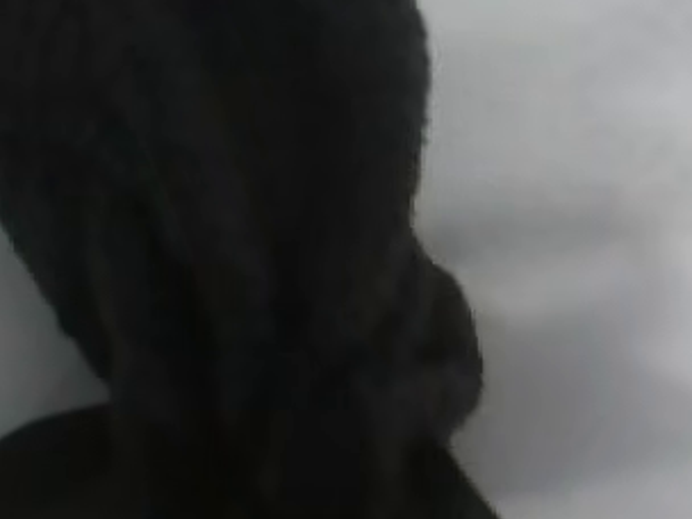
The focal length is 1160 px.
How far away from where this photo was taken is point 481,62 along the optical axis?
123 mm

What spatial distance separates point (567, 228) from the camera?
0.409 ft

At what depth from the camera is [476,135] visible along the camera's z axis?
124 mm

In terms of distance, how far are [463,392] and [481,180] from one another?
0.024m

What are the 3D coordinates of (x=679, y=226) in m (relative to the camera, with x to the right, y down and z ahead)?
(0.035, -0.004, 0.124)

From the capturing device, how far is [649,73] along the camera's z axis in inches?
4.80

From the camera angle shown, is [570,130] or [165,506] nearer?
[165,506]

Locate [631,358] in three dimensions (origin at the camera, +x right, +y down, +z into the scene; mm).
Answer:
(30, 10, 126)

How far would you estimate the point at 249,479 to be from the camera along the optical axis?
9.9cm

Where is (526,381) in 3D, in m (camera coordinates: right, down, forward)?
(0.019, 0.013, 0.127)

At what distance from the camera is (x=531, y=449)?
0.128 m

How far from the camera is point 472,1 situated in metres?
0.122

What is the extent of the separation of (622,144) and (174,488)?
0.191 feet

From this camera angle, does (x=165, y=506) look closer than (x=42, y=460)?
Yes

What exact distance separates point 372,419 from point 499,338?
0.033 meters

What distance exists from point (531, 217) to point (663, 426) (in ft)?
0.086

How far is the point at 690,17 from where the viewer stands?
121 millimetres

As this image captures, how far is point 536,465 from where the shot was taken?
0.128 meters

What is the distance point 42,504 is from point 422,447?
1.55 inches
